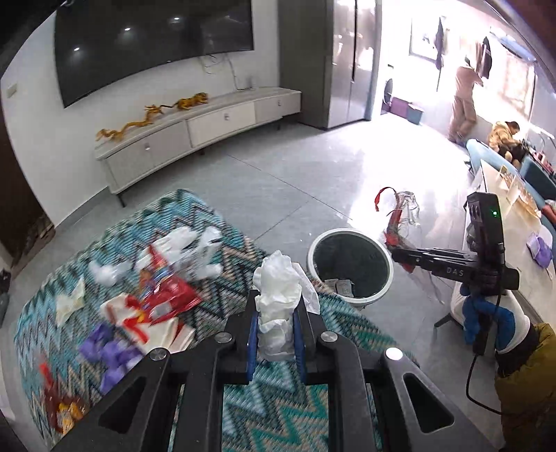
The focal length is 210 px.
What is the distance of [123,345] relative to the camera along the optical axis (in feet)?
0.612

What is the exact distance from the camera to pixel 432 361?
1.794ft

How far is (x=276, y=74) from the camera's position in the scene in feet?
5.485

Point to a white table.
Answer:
[511, 222]

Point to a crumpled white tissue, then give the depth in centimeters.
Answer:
(279, 292), 11.1 centimeters

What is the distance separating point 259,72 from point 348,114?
1.007 metres

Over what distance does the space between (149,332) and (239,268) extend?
0.151m

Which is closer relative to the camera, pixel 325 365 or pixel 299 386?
pixel 325 365

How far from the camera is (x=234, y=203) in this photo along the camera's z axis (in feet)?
3.662

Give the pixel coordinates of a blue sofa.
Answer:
(542, 177)

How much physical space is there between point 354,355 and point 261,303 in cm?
5.4

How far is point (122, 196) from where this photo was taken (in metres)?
1.222

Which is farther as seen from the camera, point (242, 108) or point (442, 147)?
point (442, 147)

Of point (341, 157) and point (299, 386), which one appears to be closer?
point (299, 386)

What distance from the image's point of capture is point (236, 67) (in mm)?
1368

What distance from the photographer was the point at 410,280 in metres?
0.781

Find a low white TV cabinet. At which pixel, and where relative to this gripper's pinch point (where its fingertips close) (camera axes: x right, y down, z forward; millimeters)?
[195,132], offset (-548, -795, 1133)

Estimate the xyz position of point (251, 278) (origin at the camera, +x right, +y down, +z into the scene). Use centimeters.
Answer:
(-3.1, 4.8, 28.6)

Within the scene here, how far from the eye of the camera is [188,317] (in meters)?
0.248

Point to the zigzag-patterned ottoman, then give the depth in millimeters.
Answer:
(278, 410), 177 millimeters

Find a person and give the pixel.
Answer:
(464, 101)

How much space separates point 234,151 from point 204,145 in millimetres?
250

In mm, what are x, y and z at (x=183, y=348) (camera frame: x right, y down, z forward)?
(-109, 126, 216)
